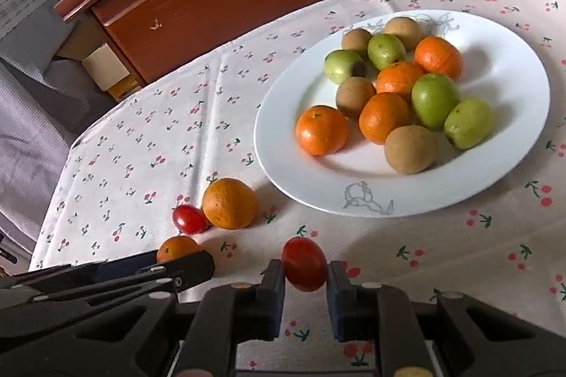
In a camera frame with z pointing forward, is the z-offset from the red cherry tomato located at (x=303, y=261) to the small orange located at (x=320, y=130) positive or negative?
positive

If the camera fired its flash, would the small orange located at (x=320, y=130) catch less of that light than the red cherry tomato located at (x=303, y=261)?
yes

